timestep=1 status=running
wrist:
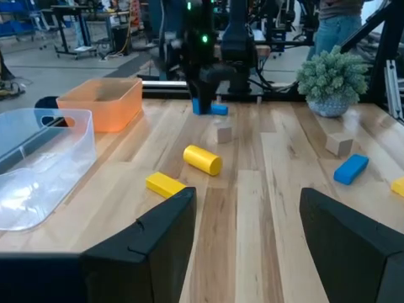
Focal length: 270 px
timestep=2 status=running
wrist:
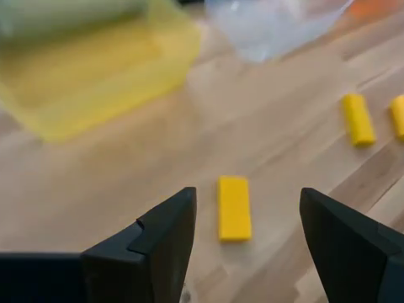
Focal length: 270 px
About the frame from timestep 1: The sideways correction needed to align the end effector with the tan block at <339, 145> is 7 inches to the right.
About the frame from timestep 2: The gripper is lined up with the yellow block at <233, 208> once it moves 0 inches to the left and 3 inches down.
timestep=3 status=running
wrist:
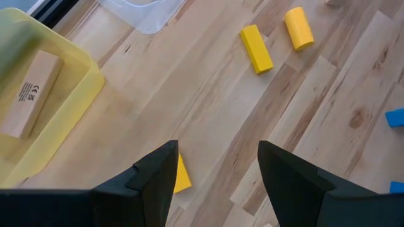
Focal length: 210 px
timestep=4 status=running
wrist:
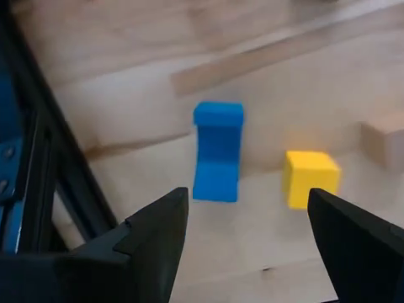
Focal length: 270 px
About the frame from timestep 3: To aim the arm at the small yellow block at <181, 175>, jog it 2 inches to the left and 5 inches down.
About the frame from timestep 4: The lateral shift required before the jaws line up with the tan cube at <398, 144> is 4 inches to the right.
